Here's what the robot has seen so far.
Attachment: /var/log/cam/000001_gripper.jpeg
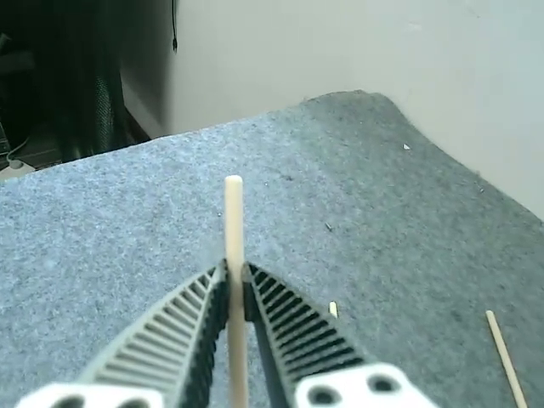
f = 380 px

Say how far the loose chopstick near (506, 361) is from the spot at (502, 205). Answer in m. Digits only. 0.219
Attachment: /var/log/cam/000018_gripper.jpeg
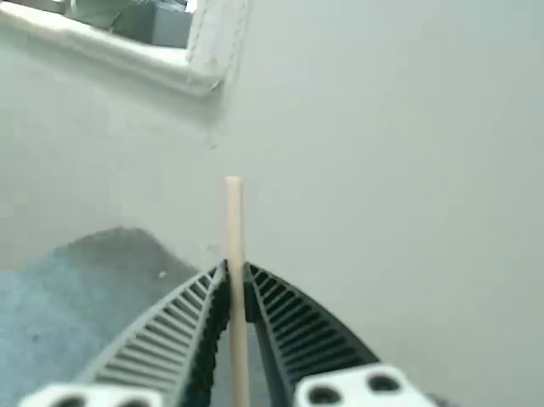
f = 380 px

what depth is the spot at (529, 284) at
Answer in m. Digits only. 0.429
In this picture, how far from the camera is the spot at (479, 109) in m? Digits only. 0.415
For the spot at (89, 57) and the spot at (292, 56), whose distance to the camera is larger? spot at (89, 57)
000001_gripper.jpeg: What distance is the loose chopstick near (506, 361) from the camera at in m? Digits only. 0.319
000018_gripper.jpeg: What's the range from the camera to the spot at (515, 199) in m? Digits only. 0.417
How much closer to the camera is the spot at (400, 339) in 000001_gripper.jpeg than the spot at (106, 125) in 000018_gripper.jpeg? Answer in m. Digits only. 0.394
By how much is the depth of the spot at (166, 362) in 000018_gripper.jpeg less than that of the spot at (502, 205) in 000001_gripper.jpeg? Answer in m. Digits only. 0.388
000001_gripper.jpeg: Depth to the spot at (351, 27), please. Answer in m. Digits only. 0.641
